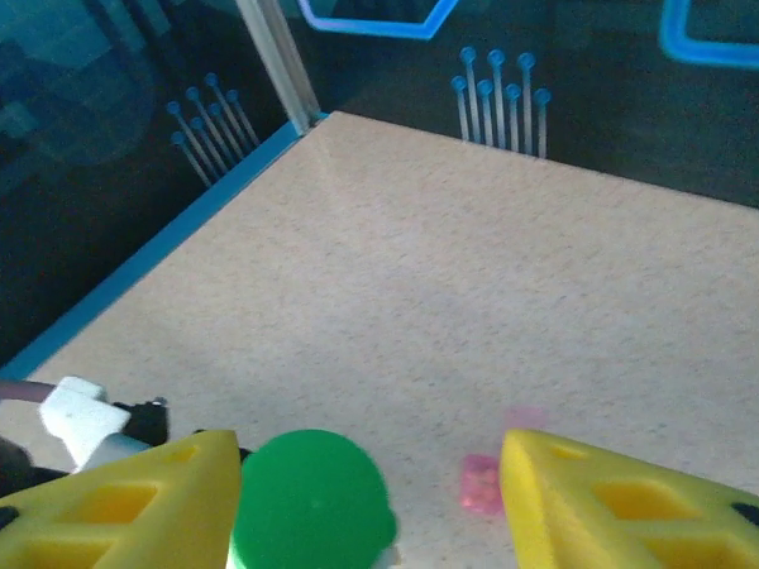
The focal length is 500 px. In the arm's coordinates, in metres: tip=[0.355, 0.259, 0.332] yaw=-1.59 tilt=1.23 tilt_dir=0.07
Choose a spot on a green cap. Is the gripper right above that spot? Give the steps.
Green cap: pixel (313, 495)
Going straight down, the gripper lands at: (407, 515)
Error right in the image ≈ -0.021 m
Error up in the image ≈ 0.004 m
Image right, in the arm's axes = (cos(yaw), sin(yaw)) = (cos(-1.59), sin(-1.59)) = (-0.019, -1.000)
Image up, in the arm's axes = (-sin(yaw), cos(yaw)) = (1.000, -0.019)
Move = error right × image right + error up × image up = -0.021 × (-0.019, -1.000) + 0.004 × (1.000, -0.019) = (0.004, 0.021) m
Goal = tip + move = (0.355, 0.259) + (0.004, 0.021) = (0.359, 0.280) m
Distance to move = √(0.004² + 0.021²) = 0.021 m
Lined up (within 0.02 m)? 0.021 ≥ 0.02, so no
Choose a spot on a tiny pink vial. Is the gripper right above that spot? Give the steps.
Tiny pink vial: pixel (481, 483)
Going straight down, the gripper lands at: (407, 515)
Error right in the image ≈ 0.010 m
Error up in the image ≈ 0.100 m
Image right, in the arm's axes = (cos(yaw), sin(yaw)) = (cos(-1.59), sin(-1.59)) = (-0.019, -1.000)
Image up, in the arm's axes = (-sin(yaw), cos(yaw)) = (1.000, -0.019)
Move = error right × image right + error up × image up = 0.010 × (-0.019, -1.000) + 0.100 × (1.000, -0.019) = (0.100, -0.012) m
Goal = tip + move = (0.355, 0.259) + (0.100, -0.012) = (0.455, 0.247) m
Distance to move = √(0.100² + (-0.012)²) = 0.101 m
Lined up (within 0.02 m)? 0.101 ≥ 0.02, so no
